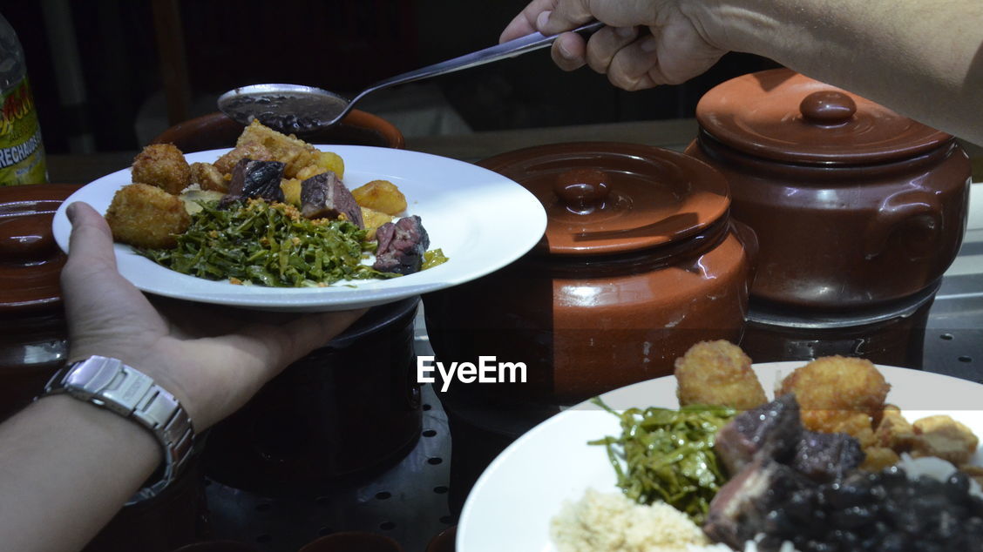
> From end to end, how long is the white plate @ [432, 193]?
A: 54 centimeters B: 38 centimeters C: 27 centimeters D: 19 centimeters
C
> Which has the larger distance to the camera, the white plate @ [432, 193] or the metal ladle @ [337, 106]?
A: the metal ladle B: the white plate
A
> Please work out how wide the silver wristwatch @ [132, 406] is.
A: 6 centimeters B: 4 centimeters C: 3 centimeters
A
